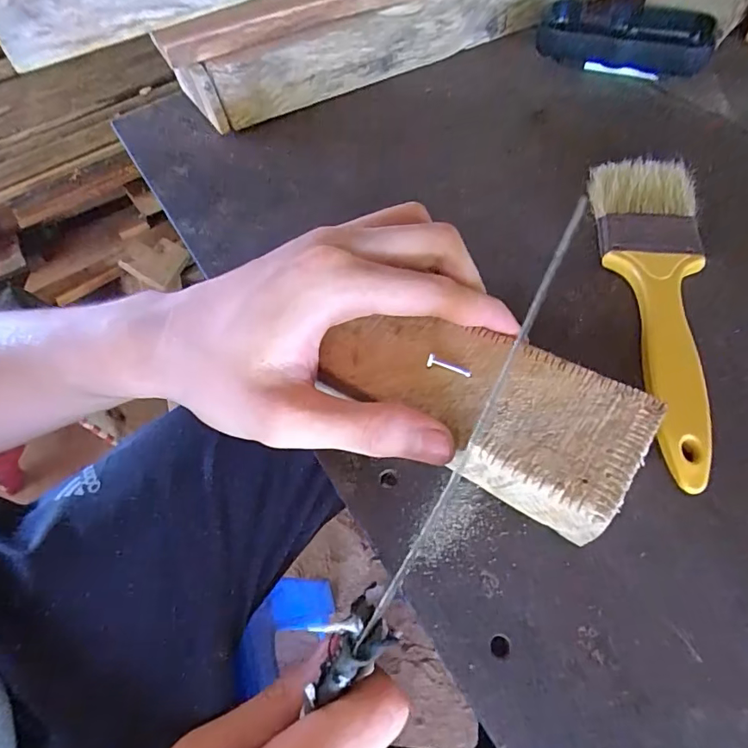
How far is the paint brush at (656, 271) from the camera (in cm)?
21.9
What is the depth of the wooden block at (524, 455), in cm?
18.9
